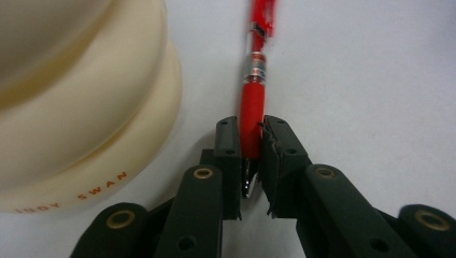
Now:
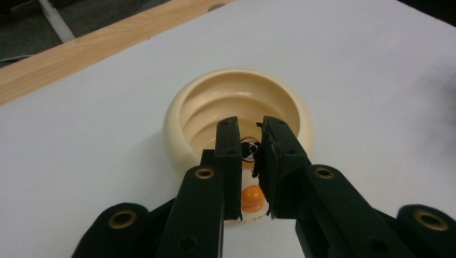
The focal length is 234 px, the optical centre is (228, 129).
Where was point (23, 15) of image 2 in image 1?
out of view
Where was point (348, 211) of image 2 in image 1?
on the gripper
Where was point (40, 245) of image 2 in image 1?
out of view
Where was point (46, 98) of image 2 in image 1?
out of view
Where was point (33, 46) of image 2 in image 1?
out of view
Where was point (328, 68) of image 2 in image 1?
out of view
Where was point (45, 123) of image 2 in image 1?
out of view
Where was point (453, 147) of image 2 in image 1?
out of view
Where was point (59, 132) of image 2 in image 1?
out of view
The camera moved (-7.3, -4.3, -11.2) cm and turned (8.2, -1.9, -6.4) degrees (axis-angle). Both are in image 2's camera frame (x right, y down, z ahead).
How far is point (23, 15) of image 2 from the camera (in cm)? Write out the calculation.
In image 1: out of view, so can't triangulate
Depth: about 138.3 cm
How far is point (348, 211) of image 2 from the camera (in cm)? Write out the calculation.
In image 1: it moves with the camera, so can't triangulate
Depth: about 5.7 cm
